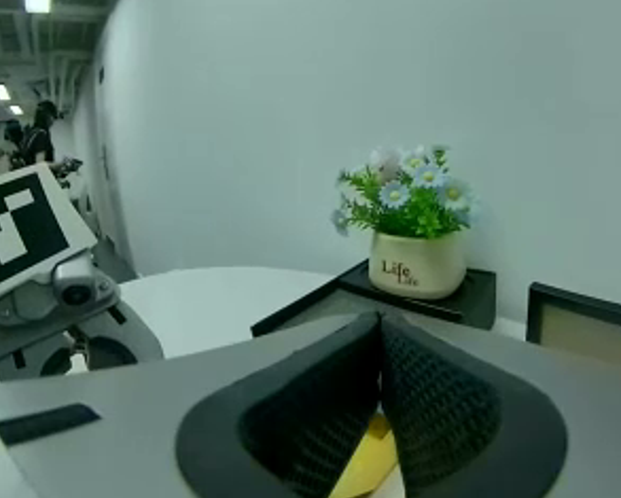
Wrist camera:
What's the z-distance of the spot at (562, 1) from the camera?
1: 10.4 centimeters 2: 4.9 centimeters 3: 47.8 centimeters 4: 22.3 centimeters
4

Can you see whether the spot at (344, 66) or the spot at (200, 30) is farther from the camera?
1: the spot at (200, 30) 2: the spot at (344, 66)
1

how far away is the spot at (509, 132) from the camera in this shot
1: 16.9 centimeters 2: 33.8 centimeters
2

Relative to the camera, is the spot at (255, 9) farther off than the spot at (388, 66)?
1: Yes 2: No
1

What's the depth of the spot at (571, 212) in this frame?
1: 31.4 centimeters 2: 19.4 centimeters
1

